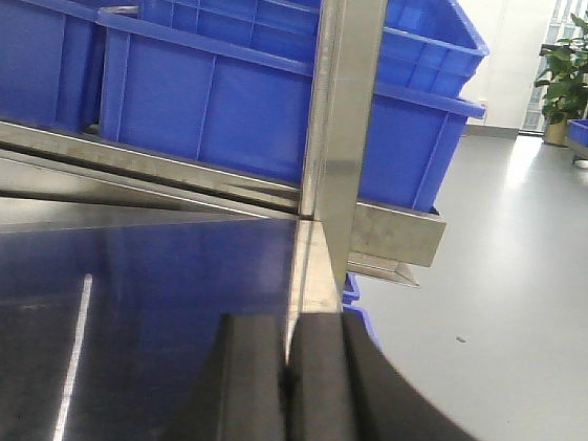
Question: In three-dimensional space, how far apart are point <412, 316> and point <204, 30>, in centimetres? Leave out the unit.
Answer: 191.0

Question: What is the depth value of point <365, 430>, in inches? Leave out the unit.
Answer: 3.2

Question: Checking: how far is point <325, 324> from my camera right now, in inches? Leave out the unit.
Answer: 4.3

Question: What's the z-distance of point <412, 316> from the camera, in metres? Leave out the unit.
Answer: 2.286

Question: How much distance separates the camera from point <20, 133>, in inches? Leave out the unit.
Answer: 23.5

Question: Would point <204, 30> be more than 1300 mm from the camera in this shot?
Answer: No

